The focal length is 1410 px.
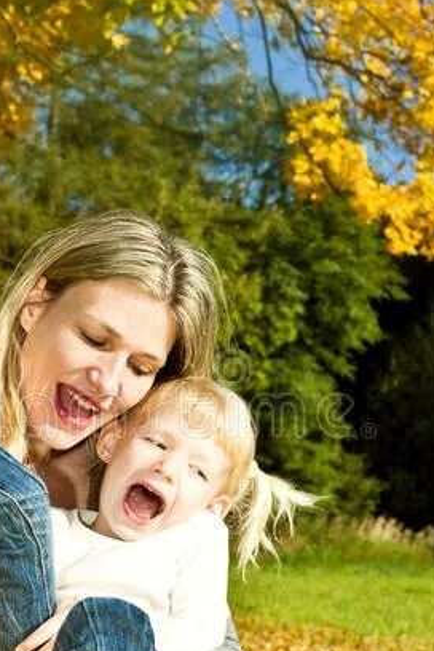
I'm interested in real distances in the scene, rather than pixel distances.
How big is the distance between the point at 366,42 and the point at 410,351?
46.7 feet

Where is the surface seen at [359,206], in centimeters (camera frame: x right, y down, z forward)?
(106, -88, 1063)

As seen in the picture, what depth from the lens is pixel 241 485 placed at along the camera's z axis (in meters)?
2.46

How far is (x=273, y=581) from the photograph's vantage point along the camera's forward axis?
15.0 meters

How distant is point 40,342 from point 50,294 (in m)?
0.11

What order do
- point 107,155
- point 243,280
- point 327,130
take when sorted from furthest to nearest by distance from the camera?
1. point 107,155
2. point 243,280
3. point 327,130

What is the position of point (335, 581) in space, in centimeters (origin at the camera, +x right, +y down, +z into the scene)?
(133, 286, 1577)

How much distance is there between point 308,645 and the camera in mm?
10094

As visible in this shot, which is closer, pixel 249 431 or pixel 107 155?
pixel 249 431

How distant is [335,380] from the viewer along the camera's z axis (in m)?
23.3

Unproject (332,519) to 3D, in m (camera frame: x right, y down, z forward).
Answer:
(1.67, 2.81, 20.48)

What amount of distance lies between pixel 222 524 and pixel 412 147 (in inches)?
347

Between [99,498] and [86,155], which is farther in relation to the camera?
[86,155]

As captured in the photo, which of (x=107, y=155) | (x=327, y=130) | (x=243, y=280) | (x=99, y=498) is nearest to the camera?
(x=99, y=498)

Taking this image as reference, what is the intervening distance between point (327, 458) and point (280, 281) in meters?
2.71

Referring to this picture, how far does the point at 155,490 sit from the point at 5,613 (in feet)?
1.83

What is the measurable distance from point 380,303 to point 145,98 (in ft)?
19.1

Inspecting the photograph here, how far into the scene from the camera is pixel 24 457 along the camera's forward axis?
2.32 metres

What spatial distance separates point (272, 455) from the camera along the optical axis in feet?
66.0

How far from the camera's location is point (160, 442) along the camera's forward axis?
7.80 feet

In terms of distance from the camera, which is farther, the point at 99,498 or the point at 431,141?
the point at 431,141

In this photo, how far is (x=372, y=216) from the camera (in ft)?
35.4

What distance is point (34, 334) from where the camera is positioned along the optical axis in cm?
239
